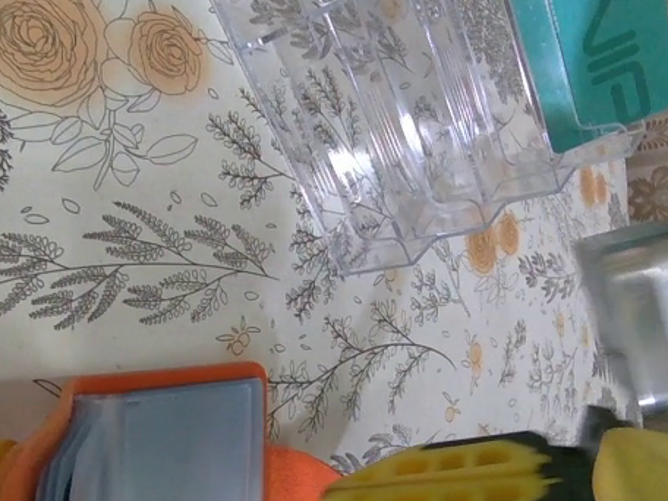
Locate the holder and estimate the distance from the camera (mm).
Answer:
(150, 490), 159 mm

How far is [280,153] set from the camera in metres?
0.22

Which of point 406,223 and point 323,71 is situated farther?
point 406,223

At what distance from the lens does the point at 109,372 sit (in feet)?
0.52

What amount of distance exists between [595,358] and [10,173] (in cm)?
48.0

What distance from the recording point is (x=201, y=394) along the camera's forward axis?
17.7 centimetres

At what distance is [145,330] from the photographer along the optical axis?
0.17 meters

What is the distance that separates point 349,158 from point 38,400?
0.16m

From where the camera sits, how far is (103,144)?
161mm

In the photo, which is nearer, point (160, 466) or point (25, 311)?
point (25, 311)

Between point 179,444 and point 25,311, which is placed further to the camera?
point 179,444

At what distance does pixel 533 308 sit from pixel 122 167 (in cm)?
31.2

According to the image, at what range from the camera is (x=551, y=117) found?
236 millimetres

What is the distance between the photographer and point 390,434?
26.0cm

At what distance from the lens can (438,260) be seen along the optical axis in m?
0.30

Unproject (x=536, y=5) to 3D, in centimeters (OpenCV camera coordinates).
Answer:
(7.6, -9.3, 21.9)

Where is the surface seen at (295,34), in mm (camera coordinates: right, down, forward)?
(-16, -86, 227)

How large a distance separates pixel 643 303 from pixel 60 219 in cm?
14.6
